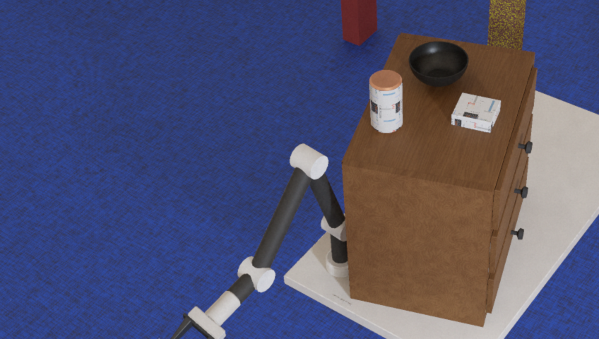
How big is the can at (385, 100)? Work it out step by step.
True size ≈ 13.2 cm
Endpoints: (385, 70), (387, 132)
Apparent size = √((387 − 385)² + (132 − 70)²) = 62 px
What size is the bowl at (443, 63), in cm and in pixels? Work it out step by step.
True size ≈ 12.6 cm
Endpoints: (409, 63), (467, 63)
Apparent size = 467 − 409 = 58 px
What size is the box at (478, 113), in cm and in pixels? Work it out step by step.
True size ≈ 8.7 cm
Endpoints: (455, 108), (496, 117)
Apparent size = √((496 − 455)² + (117 − 108)²) = 42 px
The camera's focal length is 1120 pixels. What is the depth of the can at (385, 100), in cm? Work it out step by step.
Depth = focal length × true size / apparent size = 1120 × 13.2 / 62 = 238.5 cm
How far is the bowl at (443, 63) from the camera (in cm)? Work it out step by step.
Depth = focal length × true size / apparent size = 1120 × 12.6 / 58 = 243.3 cm
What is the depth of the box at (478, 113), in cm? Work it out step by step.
Depth = focal length × true size / apparent size = 1120 × 8.7 / 42 = 232.0 cm
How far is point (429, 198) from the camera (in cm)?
224.2
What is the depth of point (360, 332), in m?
3.377
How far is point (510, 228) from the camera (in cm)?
252.9
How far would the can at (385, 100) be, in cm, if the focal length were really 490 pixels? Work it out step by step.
Depth = focal length × true size / apparent size = 490 × 13.2 / 62 = 104.3 cm
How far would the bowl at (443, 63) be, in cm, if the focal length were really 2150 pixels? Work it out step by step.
Depth = focal length × true size / apparent size = 2150 × 12.6 / 58 = 467.1 cm
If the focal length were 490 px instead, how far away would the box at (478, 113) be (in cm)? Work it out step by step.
Depth = focal length × true size / apparent size = 490 × 8.7 / 42 = 101.5 cm
